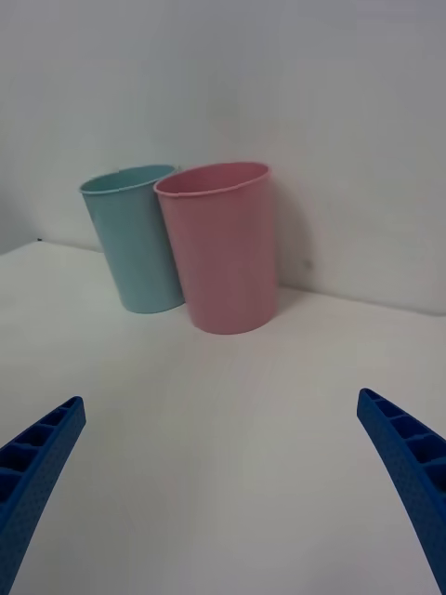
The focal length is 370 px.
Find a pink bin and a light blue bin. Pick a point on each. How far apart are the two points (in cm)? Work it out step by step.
Pink bin: pixel (226, 252), depth ≈ 48.9 cm
Light blue bin: pixel (135, 243), depth ≈ 57.2 cm
Gap across the image ≈ 14.3 cm
Depth gap = 57.2 − 48.9 = 8.3 cm
Distance = √(gap across the image² + depth gap²) = √(14.3² + 8.3²) = 16.5 cm
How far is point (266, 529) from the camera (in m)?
0.31
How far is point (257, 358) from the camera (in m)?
0.50
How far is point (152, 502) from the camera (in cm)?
34.8
